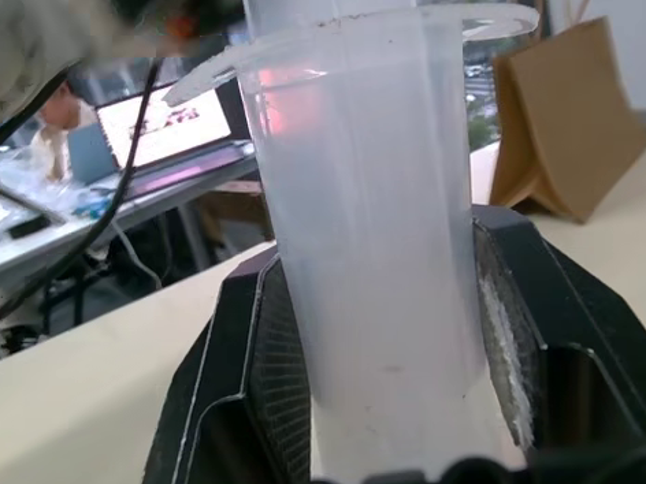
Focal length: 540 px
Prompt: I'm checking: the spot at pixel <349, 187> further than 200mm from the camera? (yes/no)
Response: No.

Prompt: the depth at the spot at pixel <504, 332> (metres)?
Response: 0.076m.

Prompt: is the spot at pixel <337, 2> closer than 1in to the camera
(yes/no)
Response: No.

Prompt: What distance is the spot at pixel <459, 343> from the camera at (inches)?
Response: 3.5in.

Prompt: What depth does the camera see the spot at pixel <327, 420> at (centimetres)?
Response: 9.5cm.

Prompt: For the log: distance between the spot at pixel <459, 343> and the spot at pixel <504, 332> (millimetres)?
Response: 14mm.

